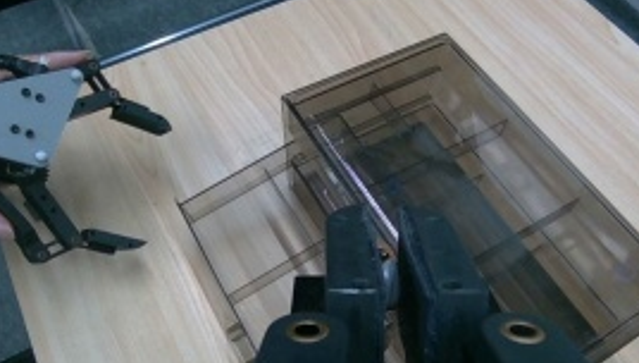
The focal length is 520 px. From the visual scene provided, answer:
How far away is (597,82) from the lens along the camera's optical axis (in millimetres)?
489

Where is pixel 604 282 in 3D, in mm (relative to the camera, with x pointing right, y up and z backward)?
(175, -62, -308)

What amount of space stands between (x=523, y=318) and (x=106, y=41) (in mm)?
1485

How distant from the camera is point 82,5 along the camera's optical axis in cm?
145.9

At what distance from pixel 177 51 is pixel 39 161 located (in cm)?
25.5

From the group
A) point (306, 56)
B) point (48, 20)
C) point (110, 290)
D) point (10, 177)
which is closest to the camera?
point (10, 177)

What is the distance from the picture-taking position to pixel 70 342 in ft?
1.189

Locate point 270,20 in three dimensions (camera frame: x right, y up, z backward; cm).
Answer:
(-4.9, 16.2, -53.7)

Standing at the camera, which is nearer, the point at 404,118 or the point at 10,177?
the point at 10,177

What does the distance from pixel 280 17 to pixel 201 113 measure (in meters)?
0.140

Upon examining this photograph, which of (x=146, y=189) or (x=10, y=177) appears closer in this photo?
(x=10, y=177)

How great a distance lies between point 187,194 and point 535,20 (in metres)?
0.389

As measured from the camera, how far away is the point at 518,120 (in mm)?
340

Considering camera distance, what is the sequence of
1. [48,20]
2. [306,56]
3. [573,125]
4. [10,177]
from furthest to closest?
1. [48,20]
2. [306,56]
3. [573,125]
4. [10,177]

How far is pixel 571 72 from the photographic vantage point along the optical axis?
19.50 inches

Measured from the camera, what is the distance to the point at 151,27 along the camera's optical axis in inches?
55.57

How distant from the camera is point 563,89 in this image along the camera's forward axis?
0.484m

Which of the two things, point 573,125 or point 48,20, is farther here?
point 48,20

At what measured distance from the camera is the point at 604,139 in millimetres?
451

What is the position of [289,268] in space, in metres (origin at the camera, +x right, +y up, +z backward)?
(-0.022, -0.066, -0.390)

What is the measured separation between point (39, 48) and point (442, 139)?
1327 millimetres

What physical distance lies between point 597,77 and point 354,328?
50.5cm

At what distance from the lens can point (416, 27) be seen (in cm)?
53.0
